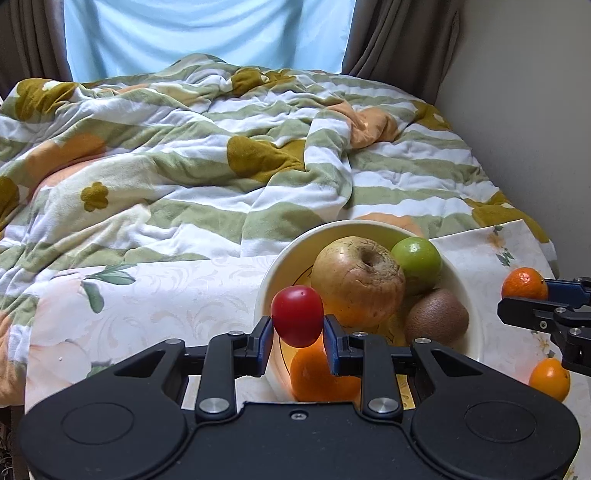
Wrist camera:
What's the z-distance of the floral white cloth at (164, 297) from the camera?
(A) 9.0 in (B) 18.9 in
(A) 9.0 in
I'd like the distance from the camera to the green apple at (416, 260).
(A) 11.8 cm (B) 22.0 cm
(B) 22.0 cm
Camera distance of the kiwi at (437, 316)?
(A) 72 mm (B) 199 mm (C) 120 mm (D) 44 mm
(B) 199 mm
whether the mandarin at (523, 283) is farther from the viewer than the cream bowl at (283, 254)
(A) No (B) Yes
(A) No
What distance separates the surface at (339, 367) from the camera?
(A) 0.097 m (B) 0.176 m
(A) 0.097 m
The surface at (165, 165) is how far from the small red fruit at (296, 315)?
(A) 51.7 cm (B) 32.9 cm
(A) 51.7 cm
